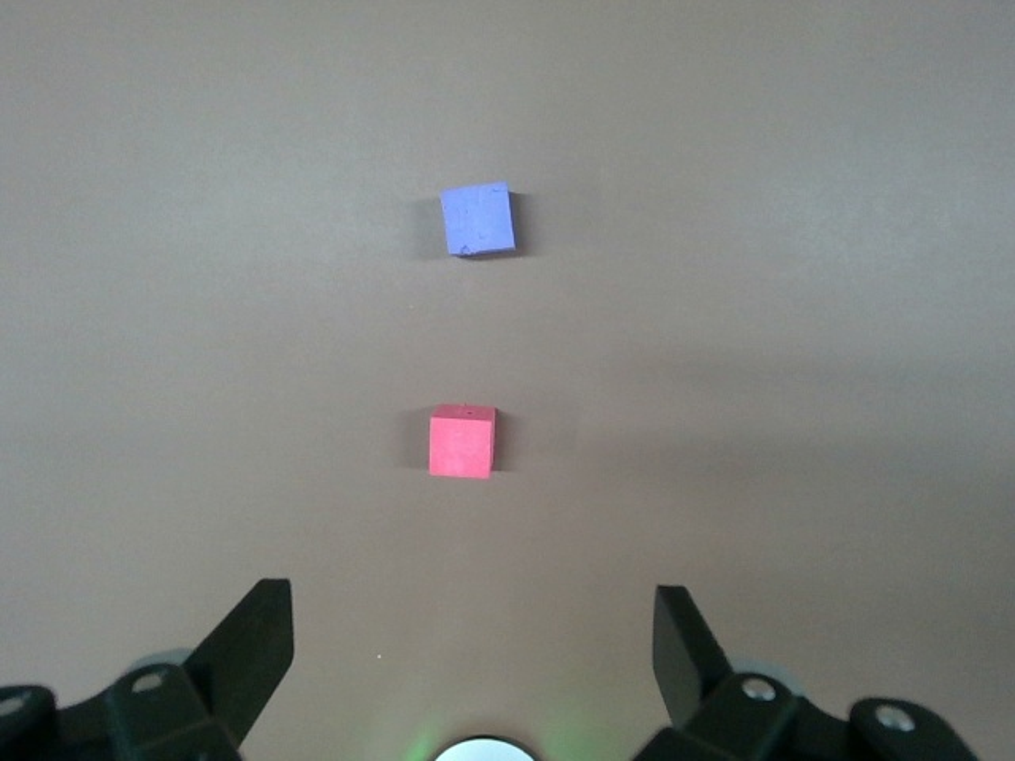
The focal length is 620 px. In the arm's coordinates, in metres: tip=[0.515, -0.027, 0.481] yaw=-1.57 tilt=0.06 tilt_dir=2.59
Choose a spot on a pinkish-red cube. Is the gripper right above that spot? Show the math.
Pinkish-red cube: pixel (460, 427)
Going straight down, the gripper lands at: (517, 382)
Offset right in the picture: about -0.054 m
Offset up in the picture: about -0.036 m
Picture right, in the arm's axes = (cos(yaw), sin(yaw)) = (cos(-1.57), sin(-1.57)) = (0.001, -1.000)
Picture up, in the arm's axes = (-sin(yaw), cos(yaw)) = (1.000, 0.001)
Move = offset right * picture right + offset up * picture up = -0.054 * (0.001, -1.000) + (-0.036) * (1.000, 0.001) = (-0.036, 0.054) m
Target = tip + move = (0.515, -0.027) + (-0.036, 0.054) = (0.479, 0.027) m
Distance to move = sqrt((-0.036)^2 + 0.054^2) = 0.065 m
Lined up (within 0.02 m)? 0.065 >= 0.02, so no
